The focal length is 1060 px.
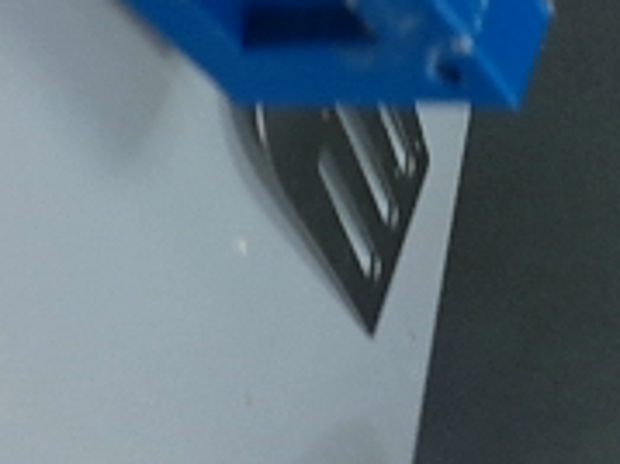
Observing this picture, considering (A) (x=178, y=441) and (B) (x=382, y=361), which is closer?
(A) (x=178, y=441)

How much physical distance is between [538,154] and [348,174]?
0.230 meters

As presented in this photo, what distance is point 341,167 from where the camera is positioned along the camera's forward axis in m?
0.184

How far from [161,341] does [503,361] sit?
0.913 feet

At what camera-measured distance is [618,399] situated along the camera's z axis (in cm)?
38.8

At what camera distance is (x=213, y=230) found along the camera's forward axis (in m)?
0.153

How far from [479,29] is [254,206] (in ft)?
0.237

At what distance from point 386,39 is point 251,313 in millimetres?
77

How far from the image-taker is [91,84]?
0.122 m

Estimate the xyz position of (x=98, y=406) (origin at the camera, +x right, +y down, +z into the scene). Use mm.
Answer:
(-26, 22, 137)

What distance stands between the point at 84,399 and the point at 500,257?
291mm

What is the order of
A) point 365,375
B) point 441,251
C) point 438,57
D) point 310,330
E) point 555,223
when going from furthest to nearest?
point 555,223 → point 441,251 → point 365,375 → point 310,330 → point 438,57

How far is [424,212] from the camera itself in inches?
9.28

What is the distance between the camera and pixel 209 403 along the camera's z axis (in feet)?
0.534

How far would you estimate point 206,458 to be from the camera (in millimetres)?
165

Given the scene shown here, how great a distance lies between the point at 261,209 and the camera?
0.164m

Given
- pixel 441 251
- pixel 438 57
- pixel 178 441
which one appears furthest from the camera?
pixel 441 251

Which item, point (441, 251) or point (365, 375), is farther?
point (441, 251)

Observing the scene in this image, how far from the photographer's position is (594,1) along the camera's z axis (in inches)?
15.38

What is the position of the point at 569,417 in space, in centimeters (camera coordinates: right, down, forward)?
(9.7, 6.9, 39.6)

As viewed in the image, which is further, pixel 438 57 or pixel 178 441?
pixel 178 441

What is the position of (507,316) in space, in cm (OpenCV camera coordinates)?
(7.6, 3.3, 40.6)

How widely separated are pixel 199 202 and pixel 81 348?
0.089 feet
